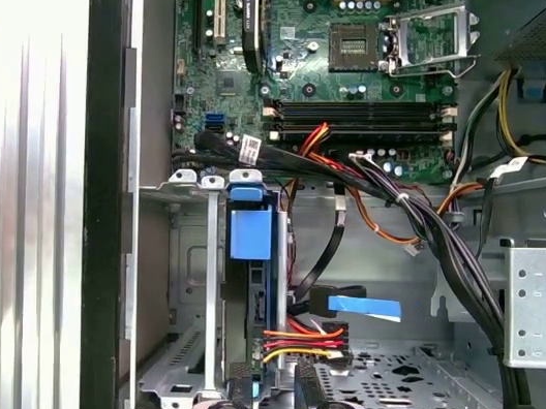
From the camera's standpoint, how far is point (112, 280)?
0.659 feet

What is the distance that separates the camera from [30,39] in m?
0.387

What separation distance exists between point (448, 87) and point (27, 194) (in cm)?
39.5

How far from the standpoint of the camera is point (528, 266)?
0.212m

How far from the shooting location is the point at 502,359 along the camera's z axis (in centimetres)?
23.4

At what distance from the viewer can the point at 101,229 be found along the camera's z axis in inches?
7.95

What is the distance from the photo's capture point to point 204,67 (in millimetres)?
366

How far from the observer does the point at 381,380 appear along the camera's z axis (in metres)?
0.296

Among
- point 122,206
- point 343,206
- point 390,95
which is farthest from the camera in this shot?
point 390,95

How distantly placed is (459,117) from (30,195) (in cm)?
40.1

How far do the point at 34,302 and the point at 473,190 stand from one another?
397 millimetres

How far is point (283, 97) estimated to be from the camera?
36.5 cm

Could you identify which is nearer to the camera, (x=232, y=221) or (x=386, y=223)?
(x=232, y=221)

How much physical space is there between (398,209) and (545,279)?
0.551 ft

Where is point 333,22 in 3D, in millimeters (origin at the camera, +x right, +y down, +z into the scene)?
(52, -159, 367)

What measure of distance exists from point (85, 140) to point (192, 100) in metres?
0.172

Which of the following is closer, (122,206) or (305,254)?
(122,206)

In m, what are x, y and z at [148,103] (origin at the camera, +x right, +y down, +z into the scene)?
(-0.090, -0.073, 0.295)

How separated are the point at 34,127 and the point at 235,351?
1.006 feet

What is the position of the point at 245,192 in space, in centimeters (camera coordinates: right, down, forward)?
(-1.5, -0.6, 21.5)

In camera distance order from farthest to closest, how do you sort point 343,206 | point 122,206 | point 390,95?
point 390,95 → point 343,206 → point 122,206

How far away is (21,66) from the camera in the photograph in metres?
0.386

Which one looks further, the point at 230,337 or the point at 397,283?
the point at 397,283
